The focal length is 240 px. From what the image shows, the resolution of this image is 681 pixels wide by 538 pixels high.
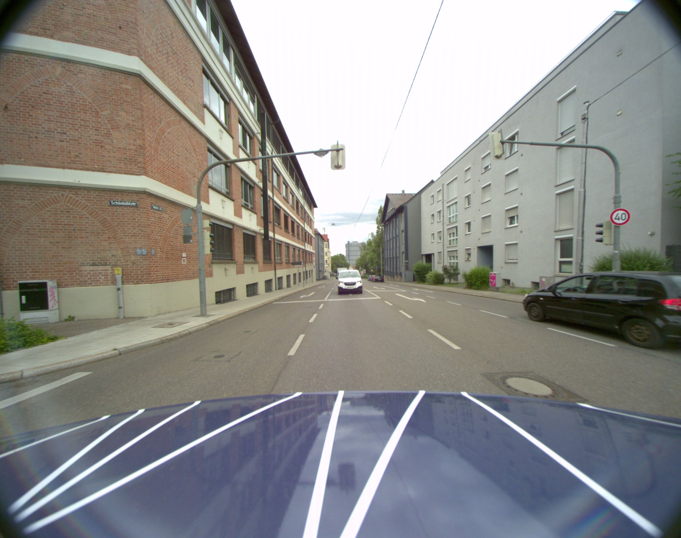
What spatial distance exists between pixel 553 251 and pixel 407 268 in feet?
81.1

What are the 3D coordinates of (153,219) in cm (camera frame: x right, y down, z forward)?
(-641, -178, 814)

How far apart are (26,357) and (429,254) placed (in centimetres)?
4064

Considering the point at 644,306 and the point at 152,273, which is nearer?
the point at 644,306

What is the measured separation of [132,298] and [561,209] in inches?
848

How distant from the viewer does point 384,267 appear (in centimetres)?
6844

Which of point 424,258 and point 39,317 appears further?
point 424,258

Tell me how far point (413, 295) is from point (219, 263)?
1238 centimetres

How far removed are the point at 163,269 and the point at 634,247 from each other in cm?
1959

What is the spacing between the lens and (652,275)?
8.49 metres

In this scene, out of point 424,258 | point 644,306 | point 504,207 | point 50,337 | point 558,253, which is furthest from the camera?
point 424,258

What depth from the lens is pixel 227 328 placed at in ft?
25.2

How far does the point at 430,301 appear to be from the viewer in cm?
1288

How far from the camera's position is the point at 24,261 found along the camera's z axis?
6.78m

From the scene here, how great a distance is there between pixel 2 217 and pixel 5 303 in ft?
7.72

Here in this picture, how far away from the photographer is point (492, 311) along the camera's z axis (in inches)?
380

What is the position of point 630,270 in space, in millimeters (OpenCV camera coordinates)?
(10593, -55, 8786)

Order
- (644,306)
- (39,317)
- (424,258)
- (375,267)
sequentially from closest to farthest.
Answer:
(644,306) → (39,317) → (424,258) → (375,267)

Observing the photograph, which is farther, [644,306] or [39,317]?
[39,317]

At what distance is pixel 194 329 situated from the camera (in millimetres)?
7107

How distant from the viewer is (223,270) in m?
12.9

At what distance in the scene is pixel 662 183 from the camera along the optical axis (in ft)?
32.0

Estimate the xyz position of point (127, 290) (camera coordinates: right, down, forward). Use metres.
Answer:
(-6.84, 0.61, 7.63)
